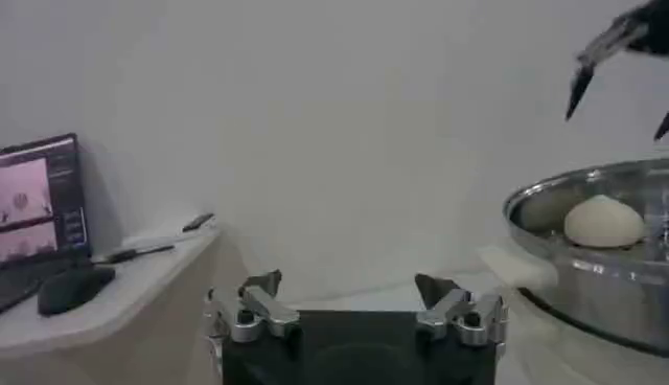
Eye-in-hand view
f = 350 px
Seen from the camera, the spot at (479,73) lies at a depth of 605 mm.
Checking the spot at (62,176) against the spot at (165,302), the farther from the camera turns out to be the spot at (165,302).
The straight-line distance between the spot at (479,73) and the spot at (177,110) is 571 mm.
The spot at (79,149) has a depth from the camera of 704 mm.
